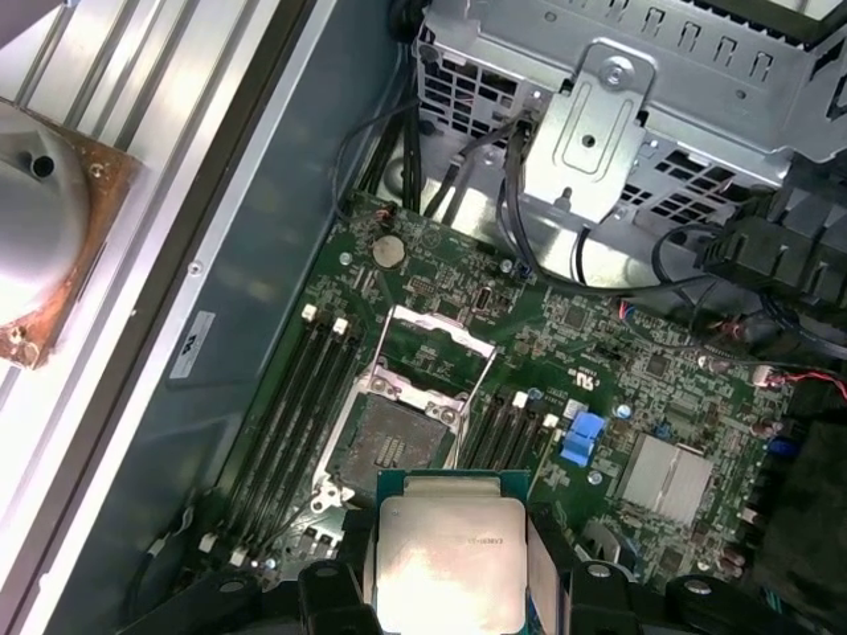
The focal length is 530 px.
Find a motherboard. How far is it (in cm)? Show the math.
Position in the image: (633, 433)
Edge pixels: (271, 362), (739, 558)
Size in the image = √((739 - 271)² + (558 - 362)²) = 507 px
Physical size ≈ 30.5 cm
Depth = focal length · physical size / size in the image = 530 · 30.5 / 507 = 31.9 cm
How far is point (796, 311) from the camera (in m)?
0.269
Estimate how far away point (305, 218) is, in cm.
27.7
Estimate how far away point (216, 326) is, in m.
0.221
